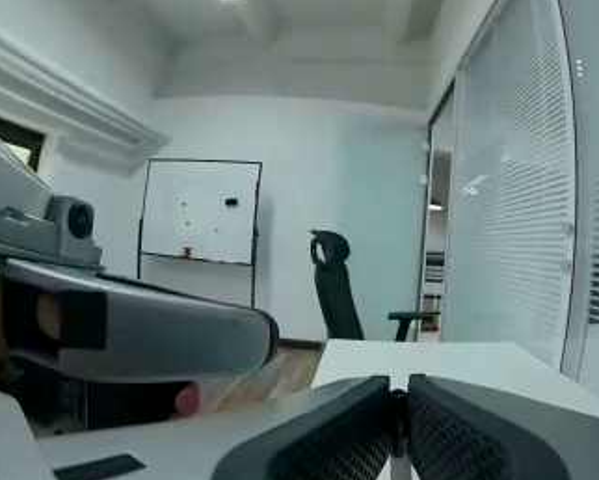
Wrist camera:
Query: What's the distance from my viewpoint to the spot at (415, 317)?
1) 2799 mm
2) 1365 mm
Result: 2) 1365 mm
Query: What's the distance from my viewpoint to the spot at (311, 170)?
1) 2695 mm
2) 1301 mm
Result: 1) 2695 mm
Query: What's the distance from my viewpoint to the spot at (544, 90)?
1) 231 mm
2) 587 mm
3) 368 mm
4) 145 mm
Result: 2) 587 mm
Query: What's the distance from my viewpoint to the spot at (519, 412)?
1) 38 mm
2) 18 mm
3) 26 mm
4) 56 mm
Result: 4) 56 mm
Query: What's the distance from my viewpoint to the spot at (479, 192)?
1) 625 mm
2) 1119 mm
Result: 2) 1119 mm
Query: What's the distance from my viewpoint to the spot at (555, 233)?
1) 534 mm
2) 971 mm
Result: 1) 534 mm
